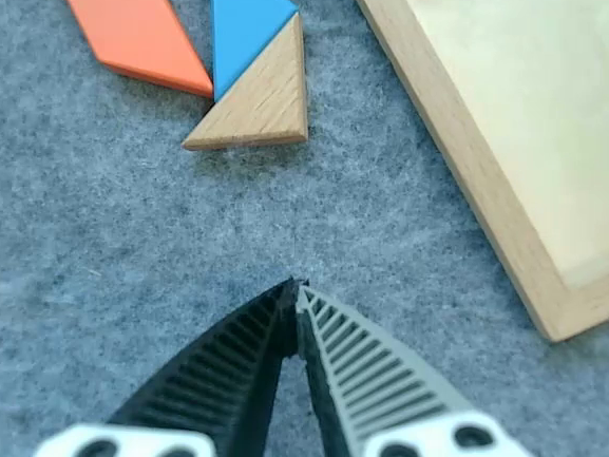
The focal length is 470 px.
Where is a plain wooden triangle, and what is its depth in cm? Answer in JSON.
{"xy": [262, 110], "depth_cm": 12.7}
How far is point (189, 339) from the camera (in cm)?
13.5
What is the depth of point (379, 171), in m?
0.132
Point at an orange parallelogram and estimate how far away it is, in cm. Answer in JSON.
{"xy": [128, 20], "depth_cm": 13.3}
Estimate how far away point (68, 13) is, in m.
0.145
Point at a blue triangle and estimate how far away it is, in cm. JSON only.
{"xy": [250, 12], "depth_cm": 13.0}
